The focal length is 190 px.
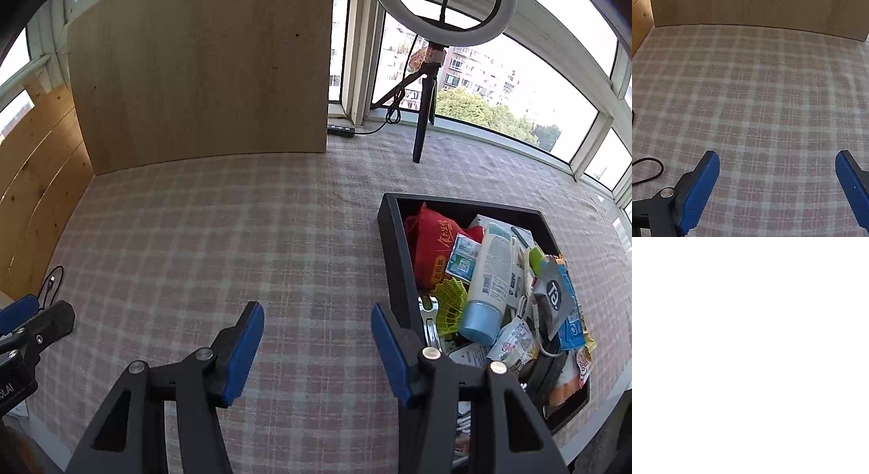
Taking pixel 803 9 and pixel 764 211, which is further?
pixel 803 9

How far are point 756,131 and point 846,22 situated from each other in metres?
0.316

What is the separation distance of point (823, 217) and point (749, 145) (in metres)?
0.147

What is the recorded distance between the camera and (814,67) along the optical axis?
33.7cm

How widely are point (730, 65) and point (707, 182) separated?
0.280 meters

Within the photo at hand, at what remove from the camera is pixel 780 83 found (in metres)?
0.321

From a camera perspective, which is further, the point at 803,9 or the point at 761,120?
the point at 803,9

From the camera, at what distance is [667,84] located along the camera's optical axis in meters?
0.326

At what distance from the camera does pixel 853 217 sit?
0.707 feet

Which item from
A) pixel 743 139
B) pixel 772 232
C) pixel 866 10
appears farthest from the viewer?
pixel 866 10

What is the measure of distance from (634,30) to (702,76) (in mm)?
239

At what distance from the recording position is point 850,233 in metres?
0.205

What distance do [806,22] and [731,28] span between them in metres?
0.168

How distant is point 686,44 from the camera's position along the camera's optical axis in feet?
1.232

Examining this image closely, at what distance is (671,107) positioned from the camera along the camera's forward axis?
30.5 centimetres

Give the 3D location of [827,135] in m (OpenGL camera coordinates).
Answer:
(0.117, -0.028, -0.275)

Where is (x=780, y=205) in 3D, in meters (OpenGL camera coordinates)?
(0.037, -0.117, -0.233)

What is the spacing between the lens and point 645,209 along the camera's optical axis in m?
0.069

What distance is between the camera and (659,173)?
25.3 cm

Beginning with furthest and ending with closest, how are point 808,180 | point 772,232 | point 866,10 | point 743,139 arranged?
point 866,10, point 743,139, point 808,180, point 772,232

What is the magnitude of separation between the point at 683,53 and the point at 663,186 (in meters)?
0.257

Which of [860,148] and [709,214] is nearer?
[709,214]

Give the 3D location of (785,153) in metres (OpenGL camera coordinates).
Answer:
(0.049, -0.050, -0.266)
